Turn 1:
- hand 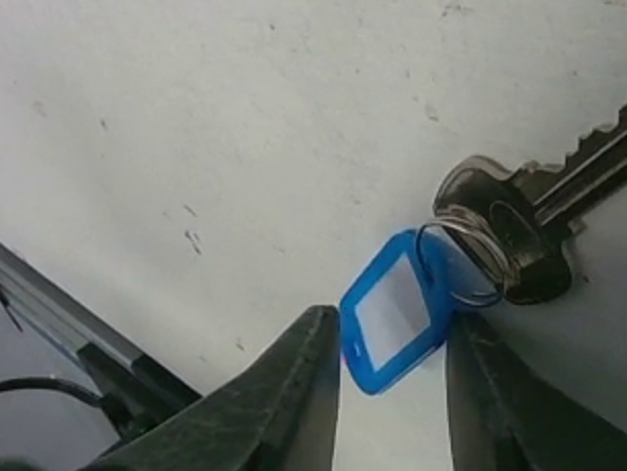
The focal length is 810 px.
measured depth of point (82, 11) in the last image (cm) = 20.4
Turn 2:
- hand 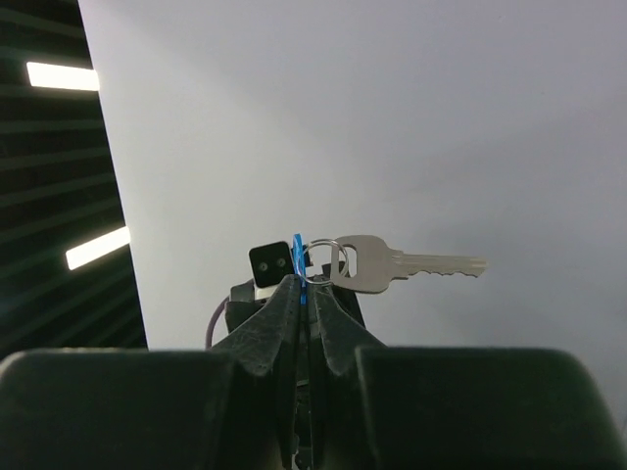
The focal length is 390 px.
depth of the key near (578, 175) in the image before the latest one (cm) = 10.4
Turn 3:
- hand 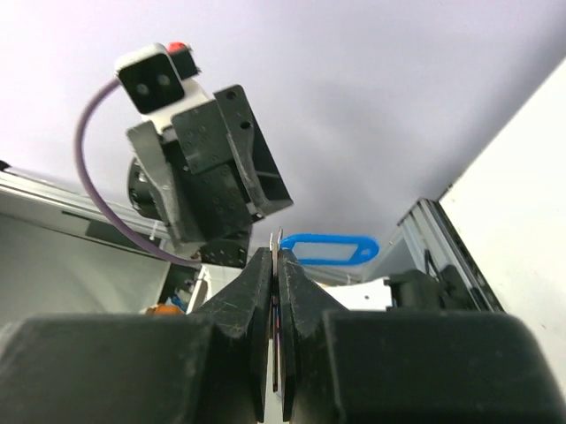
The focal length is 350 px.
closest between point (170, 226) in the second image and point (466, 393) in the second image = point (466, 393) in the second image
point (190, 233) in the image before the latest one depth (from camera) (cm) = 71.5
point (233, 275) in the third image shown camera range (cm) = 44.8
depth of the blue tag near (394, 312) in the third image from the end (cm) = 15.2
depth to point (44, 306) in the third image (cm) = 248.7
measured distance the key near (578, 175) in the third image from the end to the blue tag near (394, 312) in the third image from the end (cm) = 5.7
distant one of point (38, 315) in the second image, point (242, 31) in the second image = point (38, 315) in the second image
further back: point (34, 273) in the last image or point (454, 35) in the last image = point (34, 273) in the last image
